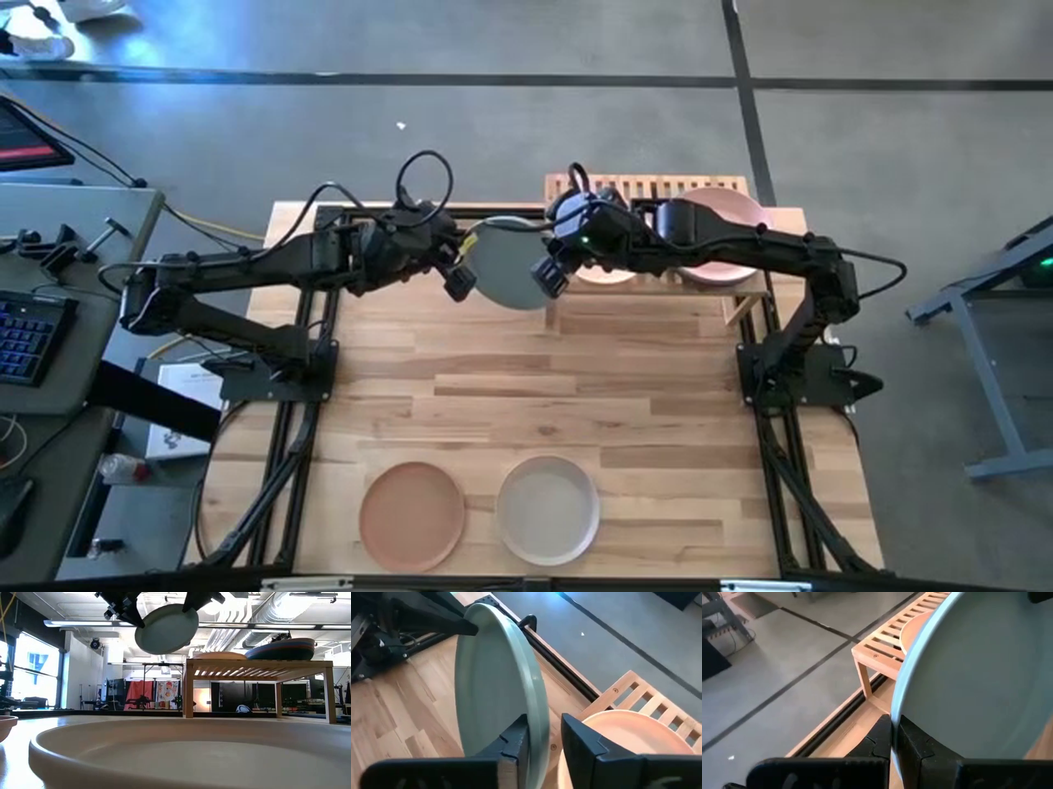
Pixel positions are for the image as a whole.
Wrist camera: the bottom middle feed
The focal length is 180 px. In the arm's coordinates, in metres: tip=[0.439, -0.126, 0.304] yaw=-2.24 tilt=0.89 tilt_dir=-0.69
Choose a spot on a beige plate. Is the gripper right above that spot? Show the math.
Beige plate: at (625, 739)
Spot straight below the gripper: (546, 721)
Gap right in the picture ≈ 0.129 m
Gap up in the picture ≈ 0.028 m (measured parallel to the ground, though from here the point appears below the landing spot)
Picture right, in the arm's axes = (cos(yaw), sin(yaw)) = (cos(-2.24), sin(-2.24)) = (-0.620, -0.784)
Picture up, in the arm's axes = (-sin(yaw), cos(yaw)) = (0.784, -0.620)
Move = gap right × picture right + gap up × picture up = 0.129 × (-0.620, -0.784) + 0.028 × (0.784, -0.620) = (-0.058, -0.118) m
Target = tip + move = (0.439, -0.126) + (-0.058, -0.118) = (0.381, -0.244) m
Length of the move = √((-0.058)² + (-0.118)²) = 0.131 m
Lined up (within 0.02 m)? 0.131 ≥ 0.02, so no
